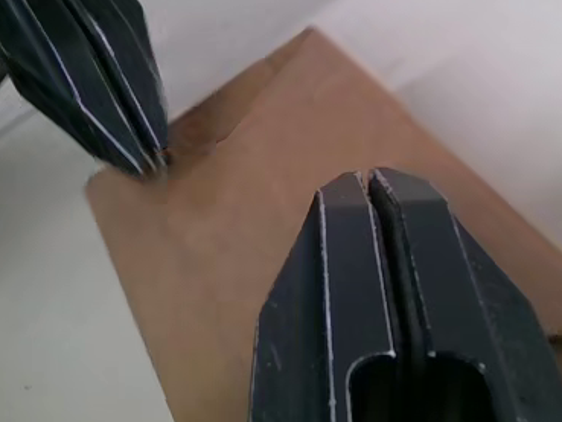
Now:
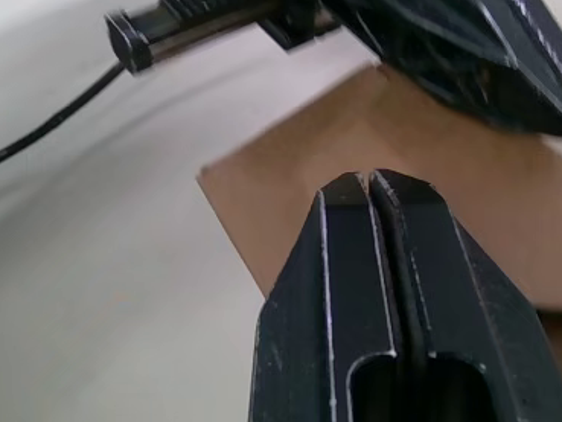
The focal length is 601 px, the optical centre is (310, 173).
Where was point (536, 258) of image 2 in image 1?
hidden
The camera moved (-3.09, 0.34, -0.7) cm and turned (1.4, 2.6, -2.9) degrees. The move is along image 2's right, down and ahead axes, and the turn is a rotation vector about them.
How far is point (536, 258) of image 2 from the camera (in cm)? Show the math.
In image 1: hidden, so can't triangulate
Depth ≈ 10.3 cm
